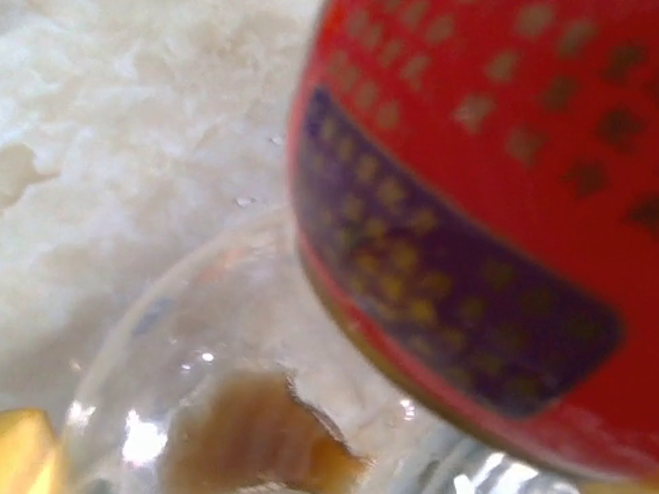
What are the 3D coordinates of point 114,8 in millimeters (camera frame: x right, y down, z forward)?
(-130, -145, 318)

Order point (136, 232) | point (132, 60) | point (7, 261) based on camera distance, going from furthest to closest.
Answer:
1. point (132, 60)
2. point (136, 232)
3. point (7, 261)

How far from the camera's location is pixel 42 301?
26.5cm

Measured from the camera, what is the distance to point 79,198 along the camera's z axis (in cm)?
28.5

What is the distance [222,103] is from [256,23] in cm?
7.0

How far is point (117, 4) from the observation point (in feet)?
1.049

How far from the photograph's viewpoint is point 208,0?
1.151 ft

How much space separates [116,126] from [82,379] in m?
0.141

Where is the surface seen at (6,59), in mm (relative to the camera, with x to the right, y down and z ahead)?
(-175, -102, 282)

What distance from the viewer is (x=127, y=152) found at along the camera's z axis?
0.303 meters

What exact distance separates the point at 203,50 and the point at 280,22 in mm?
67

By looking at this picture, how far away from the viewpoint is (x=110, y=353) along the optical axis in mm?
274

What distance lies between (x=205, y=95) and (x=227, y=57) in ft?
0.110

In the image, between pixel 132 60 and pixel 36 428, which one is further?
pixel 132 60

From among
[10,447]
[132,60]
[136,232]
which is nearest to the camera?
[10,447]

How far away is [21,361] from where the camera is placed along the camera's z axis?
25.5cm

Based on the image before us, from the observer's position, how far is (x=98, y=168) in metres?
0.293

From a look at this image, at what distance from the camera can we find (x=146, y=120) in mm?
312

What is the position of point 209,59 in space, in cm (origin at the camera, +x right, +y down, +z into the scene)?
(-7.7, -12.1, 34.2)

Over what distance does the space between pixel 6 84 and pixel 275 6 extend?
186 millimetres
